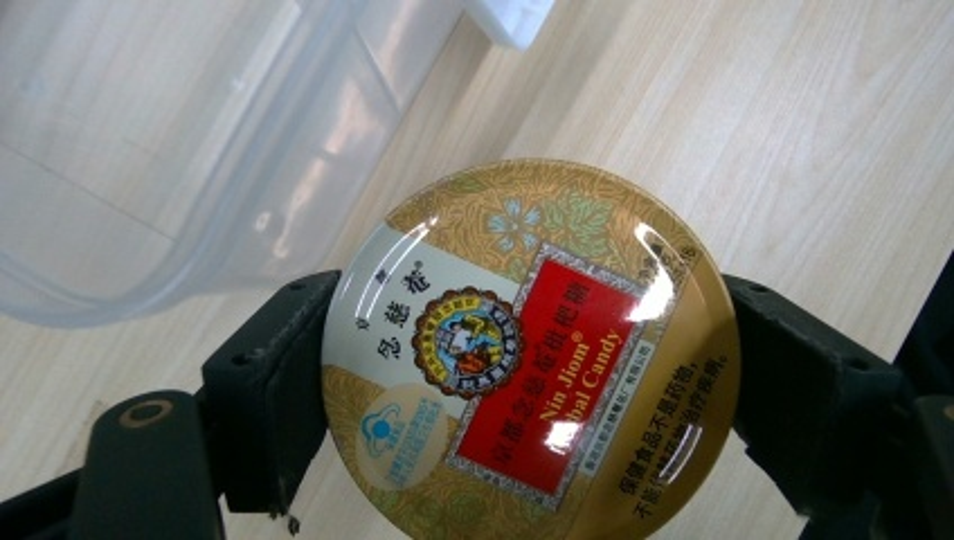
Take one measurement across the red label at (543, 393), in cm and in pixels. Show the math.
True span ≈ 3.4 cm
Endpoints: (507, 475), (595, 280)
Span in pixels = √((595 - 507)² + (475 - 280)²) = 214 px
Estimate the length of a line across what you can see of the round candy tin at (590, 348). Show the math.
True span ≈ 6.7 cm
Endpoints: (325, 348), (736, 348)
Span in pixels = 736 - 325 = 411 px
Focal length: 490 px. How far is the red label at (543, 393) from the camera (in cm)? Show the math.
Depth = focal length · true span / span in pixels = 490 · 3.4 / 214 = 7.8 cm
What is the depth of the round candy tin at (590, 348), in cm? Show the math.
Depth = focal length · true span / span in pixels = 490 · 6.7 / 411 = 8.0 cm
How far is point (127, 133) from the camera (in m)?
0.209
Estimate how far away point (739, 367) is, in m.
0.078
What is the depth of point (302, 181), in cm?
20.8
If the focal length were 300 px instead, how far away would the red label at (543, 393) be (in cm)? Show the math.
Depth = focal length · true span / span in pixels = 300 · 3.4 / 214 = 4.8 cm
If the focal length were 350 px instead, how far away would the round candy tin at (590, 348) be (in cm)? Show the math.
Depth = focal length · true span / span in pixels = 350 · 6.7 / 411 = 5.7 cm
